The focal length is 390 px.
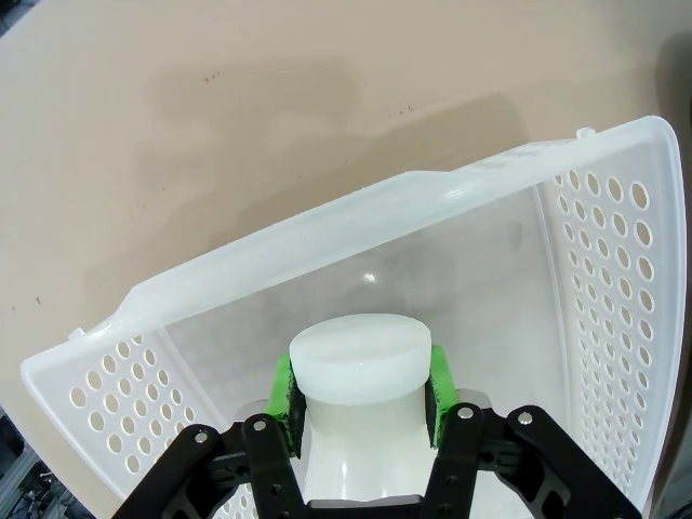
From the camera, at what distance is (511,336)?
0.561 feet

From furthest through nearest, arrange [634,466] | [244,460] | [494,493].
[494,493]
[634,466]
[244,460]

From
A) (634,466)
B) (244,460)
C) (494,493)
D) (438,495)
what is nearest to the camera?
(438,495)

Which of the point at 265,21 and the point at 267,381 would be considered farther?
the point at 267,381

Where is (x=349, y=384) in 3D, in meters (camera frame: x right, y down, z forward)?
(0.001, 0.037, 0.118)

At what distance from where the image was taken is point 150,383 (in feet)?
0.518

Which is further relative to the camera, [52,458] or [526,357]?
[52,458]

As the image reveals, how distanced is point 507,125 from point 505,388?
0.126 m

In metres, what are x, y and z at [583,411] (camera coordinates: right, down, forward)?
(0.131, 0.081, 0.178)

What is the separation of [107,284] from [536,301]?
0.204m

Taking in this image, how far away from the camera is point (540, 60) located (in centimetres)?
13.0

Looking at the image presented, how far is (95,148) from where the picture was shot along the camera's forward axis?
0.146 meters

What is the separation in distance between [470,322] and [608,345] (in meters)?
0.063

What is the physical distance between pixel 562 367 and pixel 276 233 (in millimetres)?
171

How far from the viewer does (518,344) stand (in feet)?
0.565

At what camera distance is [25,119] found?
0.455 feet

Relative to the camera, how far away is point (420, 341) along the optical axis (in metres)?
0.127

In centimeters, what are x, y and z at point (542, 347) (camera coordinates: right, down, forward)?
(9.7, 4.1, 17.3)

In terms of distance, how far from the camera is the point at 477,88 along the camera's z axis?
0.447ft

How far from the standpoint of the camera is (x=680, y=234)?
0.073m

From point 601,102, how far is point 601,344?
104 mm

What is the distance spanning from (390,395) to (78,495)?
318 mm

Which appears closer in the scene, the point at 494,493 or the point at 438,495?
the point at 438,495
